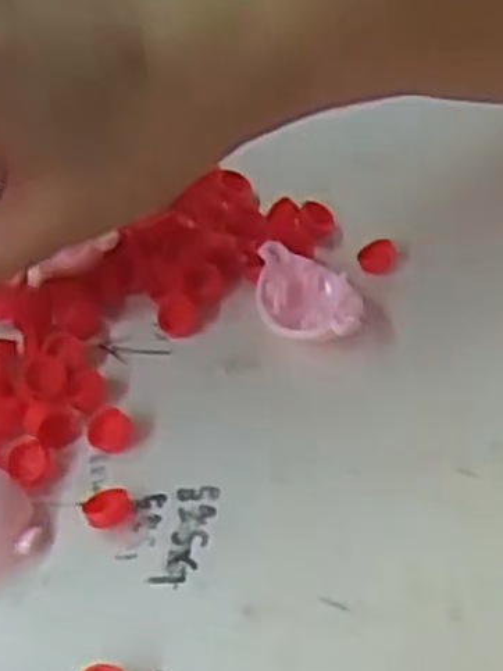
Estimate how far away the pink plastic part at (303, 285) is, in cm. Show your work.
Edge pixels: (258, 277), (361, 325)
Physical span ~ 3.4 cm
Span in the image = sqrt((361 - 258)**2 + (325 - 277)**2) = 114 px
Focal length ~ 980 px
Distance = focal length * physical span / span in the image = 980 * 3.4 / 114 = 29.2 cm
